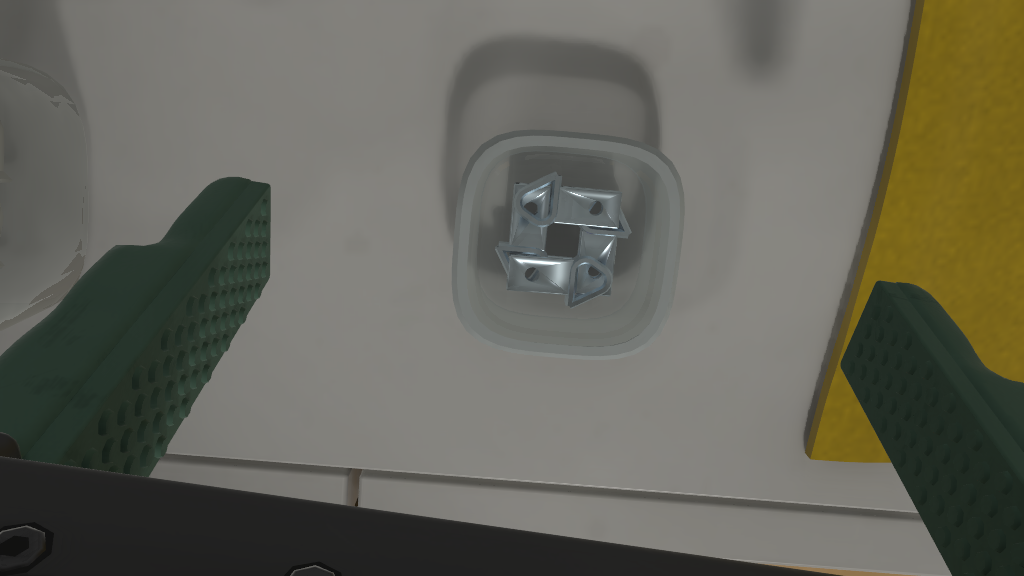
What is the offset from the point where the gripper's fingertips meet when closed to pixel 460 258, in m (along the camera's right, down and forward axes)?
(-0.022, -0.005, 0.035)

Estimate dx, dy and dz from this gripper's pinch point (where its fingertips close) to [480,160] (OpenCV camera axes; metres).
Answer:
(-0.018, -0.027, 0.030)

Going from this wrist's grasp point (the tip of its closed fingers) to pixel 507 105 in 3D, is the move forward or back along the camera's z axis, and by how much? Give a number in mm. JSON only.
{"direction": "forward", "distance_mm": 50}

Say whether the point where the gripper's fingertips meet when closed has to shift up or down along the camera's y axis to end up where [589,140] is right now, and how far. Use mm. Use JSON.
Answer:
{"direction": "up", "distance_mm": 31}

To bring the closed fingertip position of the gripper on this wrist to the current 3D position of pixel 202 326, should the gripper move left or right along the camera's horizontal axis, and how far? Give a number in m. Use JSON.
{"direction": "left", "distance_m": 0.056}

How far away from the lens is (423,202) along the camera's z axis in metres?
0.207

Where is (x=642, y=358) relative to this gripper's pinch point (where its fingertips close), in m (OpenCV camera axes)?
(0.024, 0.021, 0.063)

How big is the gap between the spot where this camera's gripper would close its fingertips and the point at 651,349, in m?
0.070

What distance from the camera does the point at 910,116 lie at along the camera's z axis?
0.199m

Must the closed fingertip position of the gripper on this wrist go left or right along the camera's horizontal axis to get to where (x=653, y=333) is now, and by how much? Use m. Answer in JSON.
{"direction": "right", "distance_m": 0.023}

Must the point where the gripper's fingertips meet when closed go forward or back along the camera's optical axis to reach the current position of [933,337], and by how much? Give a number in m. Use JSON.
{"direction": "back", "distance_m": 0.019}

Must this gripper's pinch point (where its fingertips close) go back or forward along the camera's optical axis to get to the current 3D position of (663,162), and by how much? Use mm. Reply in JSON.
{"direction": "forward", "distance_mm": 31}

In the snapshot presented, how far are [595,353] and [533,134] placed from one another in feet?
0.173

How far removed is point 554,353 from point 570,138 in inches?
1.96

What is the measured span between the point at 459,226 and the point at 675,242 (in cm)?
5.0

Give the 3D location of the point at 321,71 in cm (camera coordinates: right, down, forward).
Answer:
(-4.7, -5.3, 20.0)

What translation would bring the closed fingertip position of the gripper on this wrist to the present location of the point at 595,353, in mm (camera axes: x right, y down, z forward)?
(9, 17, 39)

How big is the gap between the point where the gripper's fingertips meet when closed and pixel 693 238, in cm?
6.8

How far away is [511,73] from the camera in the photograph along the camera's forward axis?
0.201m

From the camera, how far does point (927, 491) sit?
12.4cm
